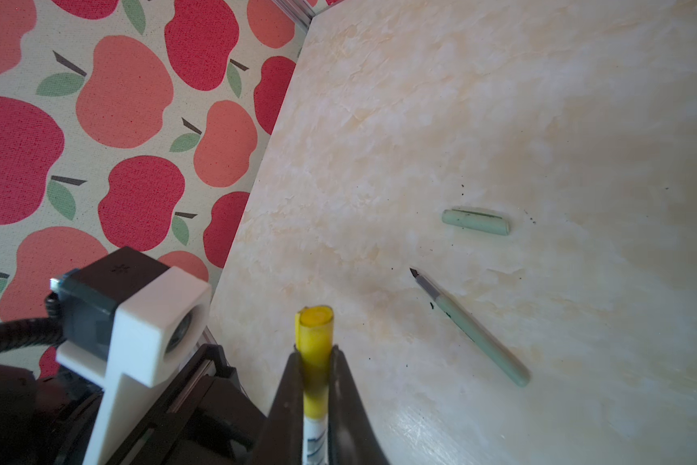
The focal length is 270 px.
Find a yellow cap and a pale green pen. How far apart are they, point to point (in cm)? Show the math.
Yellow cap: at (315, 319), depth ≈ 8.7 cm
Pale green pen: at (503, 359), depth ≈ 21.4 cm
Gap across the image ≈ 16.8 cm
Depth gap = 21.4 - 8.7 = 12.7 cm
Total distance = sqrt(gap across the image^2 + depth gap^2) = sqrt(16.8^2 + 12.7^2) = 21.1 cm
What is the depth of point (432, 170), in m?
0.312
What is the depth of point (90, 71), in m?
0.466
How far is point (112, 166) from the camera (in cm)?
50.6
